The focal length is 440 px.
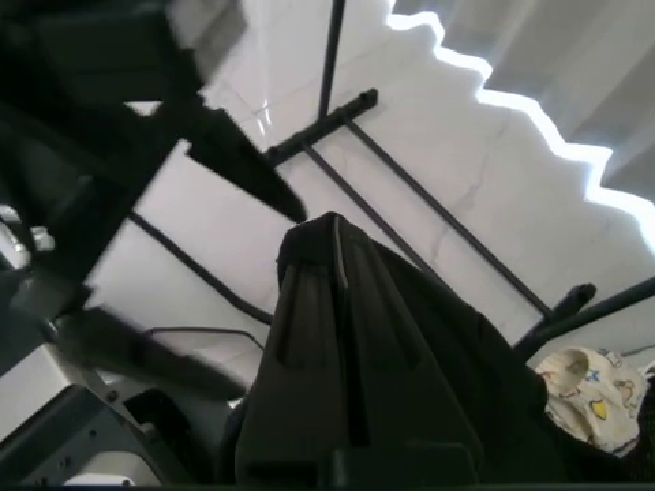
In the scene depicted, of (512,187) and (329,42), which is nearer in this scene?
(329,42)

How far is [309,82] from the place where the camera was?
4.068 ft

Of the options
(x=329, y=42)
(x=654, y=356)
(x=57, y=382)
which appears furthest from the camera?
(x=329, y=42)

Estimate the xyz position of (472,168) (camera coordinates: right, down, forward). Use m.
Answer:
(0.377, -0.202, 1.188)

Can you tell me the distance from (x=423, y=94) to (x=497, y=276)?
0.552m

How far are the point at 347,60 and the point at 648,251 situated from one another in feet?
3.048

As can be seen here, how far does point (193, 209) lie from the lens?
1044 mm

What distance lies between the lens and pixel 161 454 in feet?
1.438

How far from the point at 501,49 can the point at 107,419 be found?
130.6cm

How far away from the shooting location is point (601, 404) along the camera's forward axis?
452 mm

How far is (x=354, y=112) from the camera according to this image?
1195mm

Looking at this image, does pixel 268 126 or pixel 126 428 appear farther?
pixel 268 126

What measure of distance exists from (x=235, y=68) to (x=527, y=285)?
3.134 feet

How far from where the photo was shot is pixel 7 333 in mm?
403

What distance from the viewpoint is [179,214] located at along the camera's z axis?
103.5 centimetres

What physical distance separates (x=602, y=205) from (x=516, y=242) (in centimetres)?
26.6

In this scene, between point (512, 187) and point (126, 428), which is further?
point (512, 187)

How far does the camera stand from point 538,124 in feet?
4.132

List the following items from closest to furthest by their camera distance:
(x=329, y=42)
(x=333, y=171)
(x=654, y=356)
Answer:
1. (x=654, y=356)
2. (x=329, y=42)
3. (x=333, y=171)

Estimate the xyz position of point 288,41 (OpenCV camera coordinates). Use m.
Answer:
(-0.116, -0.604, 1.294)

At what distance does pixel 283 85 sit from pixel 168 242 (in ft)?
1.810

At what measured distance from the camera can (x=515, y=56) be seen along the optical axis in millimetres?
1233

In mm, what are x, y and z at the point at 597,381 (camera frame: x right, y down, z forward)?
(260, 132, 446)
